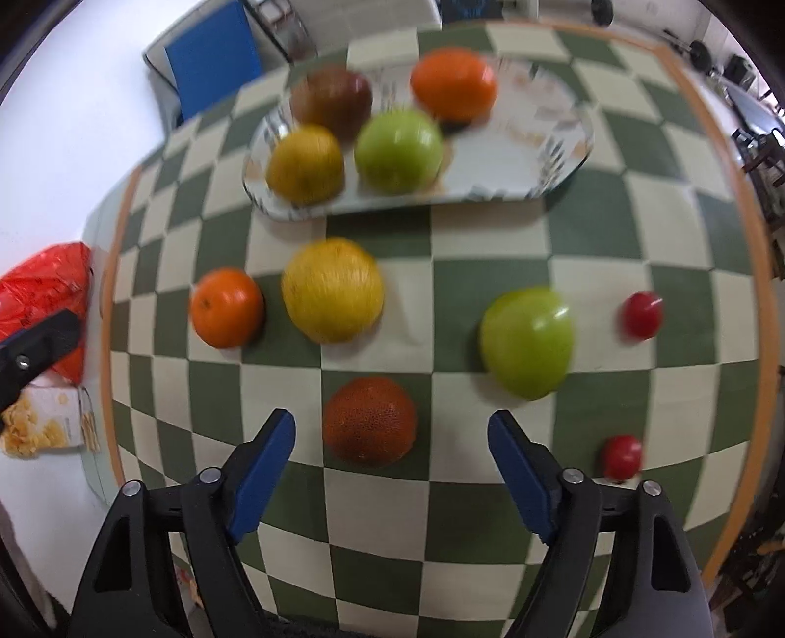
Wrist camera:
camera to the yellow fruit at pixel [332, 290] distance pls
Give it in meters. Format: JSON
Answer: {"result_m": 0.151}
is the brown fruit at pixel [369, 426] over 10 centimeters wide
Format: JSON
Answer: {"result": false}
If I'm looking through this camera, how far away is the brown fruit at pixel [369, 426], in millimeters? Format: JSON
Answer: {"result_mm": 149}
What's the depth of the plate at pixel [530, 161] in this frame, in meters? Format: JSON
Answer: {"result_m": 0.169}
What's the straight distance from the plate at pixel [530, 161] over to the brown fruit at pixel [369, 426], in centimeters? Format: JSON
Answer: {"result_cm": 19.9}
